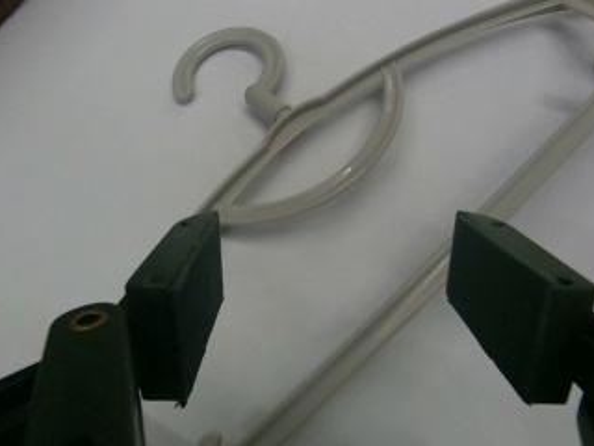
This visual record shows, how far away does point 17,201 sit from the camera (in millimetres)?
213

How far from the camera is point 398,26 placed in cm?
23.3

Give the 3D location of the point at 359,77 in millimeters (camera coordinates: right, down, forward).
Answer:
(33, -77, 214)

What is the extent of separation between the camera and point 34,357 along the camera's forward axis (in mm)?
183

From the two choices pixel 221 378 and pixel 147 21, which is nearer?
pixel 221 378

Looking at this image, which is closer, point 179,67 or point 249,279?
point 249,279

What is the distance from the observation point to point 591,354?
0.067 metres

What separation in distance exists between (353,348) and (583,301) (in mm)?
114

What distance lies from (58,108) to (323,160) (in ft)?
0.521

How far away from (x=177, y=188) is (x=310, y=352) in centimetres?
10.5

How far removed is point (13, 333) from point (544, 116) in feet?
0.916

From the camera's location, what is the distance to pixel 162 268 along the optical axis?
0.074 metres

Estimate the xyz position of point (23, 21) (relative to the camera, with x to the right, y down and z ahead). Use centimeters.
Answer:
(-17.9, -13.2, 26.2)

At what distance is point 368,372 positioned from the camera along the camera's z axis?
0.552 feet

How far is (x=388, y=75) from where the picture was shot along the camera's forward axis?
21.2cm

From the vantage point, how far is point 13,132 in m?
0.229

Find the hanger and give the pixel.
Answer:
(333,177)

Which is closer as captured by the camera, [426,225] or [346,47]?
[426,225]
